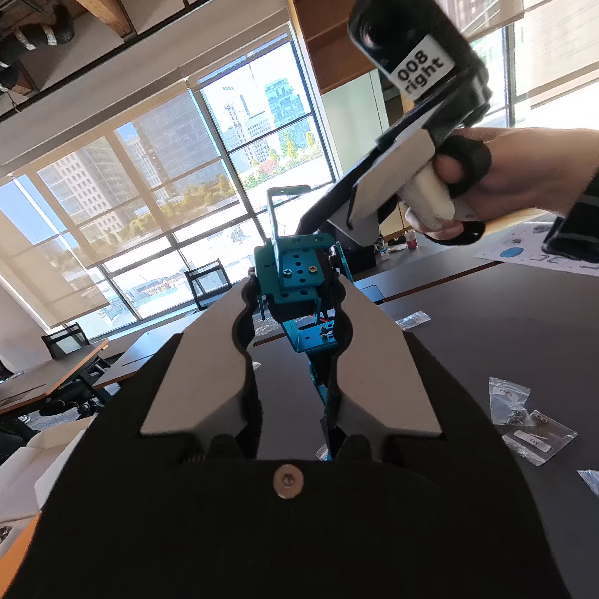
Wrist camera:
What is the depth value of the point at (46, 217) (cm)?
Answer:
From where the picture was taken, the point at (46, 217) is about 347.0 centimetres away.
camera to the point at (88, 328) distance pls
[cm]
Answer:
The distance between the lens and the point at (88, 328) is 430.7 centimetres.
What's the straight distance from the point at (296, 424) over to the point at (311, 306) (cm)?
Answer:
Going straight from the point at (296, 424) to the point at (311, 306) covers 34.8 centimetres.
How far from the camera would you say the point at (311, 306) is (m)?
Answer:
Looking through the camera, the point at (311, 306) is about 0.142 metres away.
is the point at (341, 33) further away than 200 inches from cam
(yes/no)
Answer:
no
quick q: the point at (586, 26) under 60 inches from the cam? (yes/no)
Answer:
no
